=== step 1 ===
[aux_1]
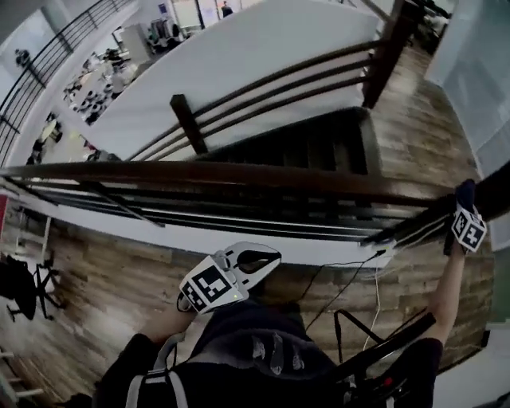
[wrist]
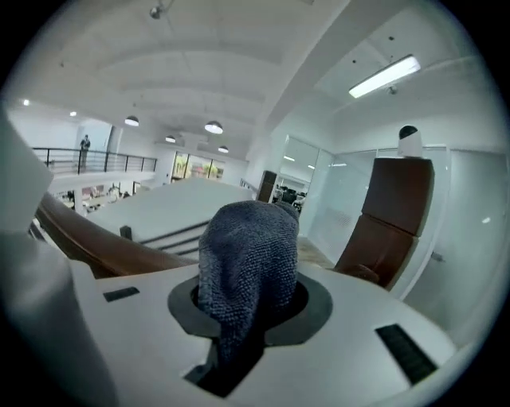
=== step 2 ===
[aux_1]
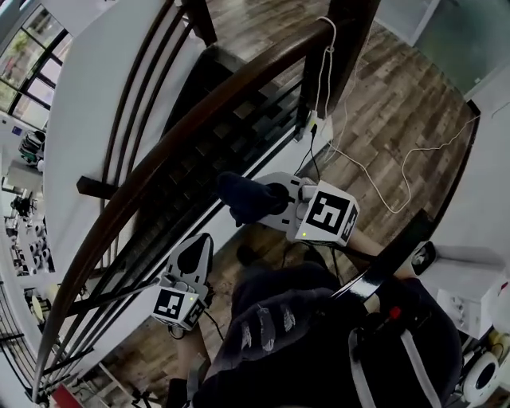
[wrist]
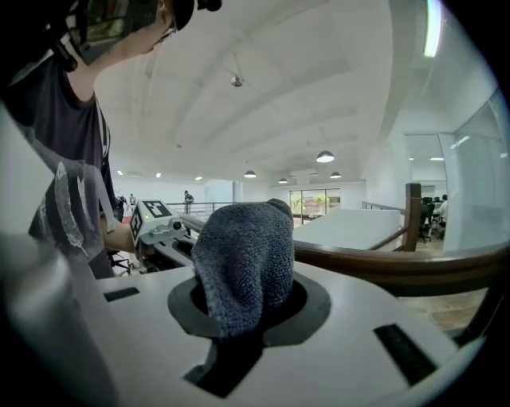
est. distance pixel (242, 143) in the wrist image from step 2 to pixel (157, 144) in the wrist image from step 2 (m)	3.39
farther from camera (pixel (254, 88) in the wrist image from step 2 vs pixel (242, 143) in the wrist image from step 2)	pixel (242, 143) in the wrist image from step 2
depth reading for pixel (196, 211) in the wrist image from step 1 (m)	1.51
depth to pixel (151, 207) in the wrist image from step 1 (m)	1.43
